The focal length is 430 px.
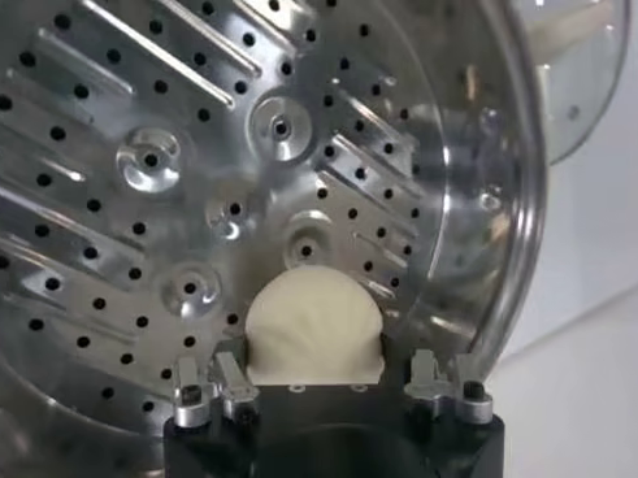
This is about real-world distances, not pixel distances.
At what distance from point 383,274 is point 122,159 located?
169mm

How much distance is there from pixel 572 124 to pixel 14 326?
55.6 centimetres

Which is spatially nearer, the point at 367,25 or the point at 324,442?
the point at 324,442

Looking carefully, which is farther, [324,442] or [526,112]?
[526,112]

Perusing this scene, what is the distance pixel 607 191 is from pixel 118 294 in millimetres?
555

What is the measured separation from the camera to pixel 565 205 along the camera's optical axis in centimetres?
51.2

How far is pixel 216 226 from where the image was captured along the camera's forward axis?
0.241m

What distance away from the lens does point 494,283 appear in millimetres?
244

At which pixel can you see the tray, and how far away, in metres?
[191, 231], 0.237 metres

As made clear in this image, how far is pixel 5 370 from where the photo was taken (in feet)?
0.684

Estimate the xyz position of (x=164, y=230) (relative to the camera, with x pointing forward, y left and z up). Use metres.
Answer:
(0.232, 0.085, 0.005)

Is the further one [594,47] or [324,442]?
[594,47]

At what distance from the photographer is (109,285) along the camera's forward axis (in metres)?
0.227

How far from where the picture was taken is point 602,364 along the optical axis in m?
0.523

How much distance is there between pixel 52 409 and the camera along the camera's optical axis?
221mm

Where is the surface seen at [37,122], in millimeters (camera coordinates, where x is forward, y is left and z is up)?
(200, 136, 56)

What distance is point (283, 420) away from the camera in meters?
0.145

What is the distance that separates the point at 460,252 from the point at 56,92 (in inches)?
9.38
